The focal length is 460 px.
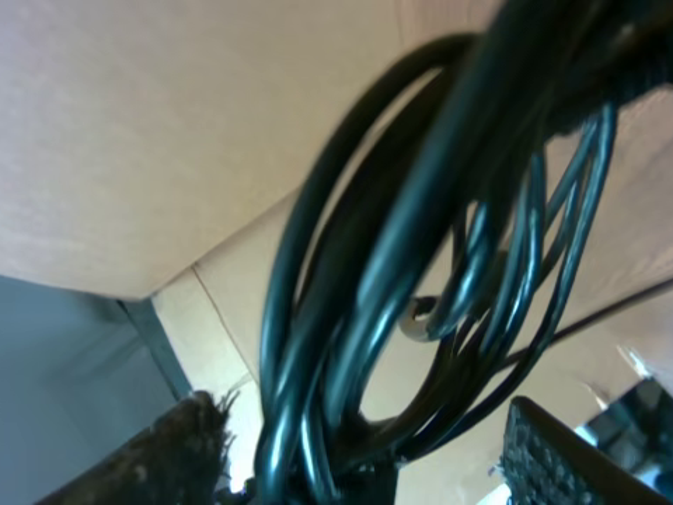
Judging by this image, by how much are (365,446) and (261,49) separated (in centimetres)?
64.3

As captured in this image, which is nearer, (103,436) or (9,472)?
(9,472)

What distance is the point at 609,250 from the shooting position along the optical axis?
2.144 feet

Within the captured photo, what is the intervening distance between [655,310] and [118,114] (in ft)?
2.651

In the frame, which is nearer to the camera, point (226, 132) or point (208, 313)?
point (226, 132)

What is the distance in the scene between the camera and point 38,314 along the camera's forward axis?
3467 millimetres

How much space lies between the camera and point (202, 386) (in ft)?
3.587

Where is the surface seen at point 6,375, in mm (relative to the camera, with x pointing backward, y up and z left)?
(-3218, -826, 2213)

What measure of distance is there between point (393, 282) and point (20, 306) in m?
3.984

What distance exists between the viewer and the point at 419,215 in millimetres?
70

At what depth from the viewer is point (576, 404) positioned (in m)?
0.876

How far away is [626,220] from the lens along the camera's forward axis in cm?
56.1

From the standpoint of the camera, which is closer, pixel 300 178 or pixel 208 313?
pixel 300 178

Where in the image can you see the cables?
(403, 253)

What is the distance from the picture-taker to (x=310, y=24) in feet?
2.150

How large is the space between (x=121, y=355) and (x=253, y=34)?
11.917 ft

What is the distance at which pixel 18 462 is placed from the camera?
10.033 feet

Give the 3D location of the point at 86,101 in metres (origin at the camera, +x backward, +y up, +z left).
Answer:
(-0.559, 0.179, 0.295)
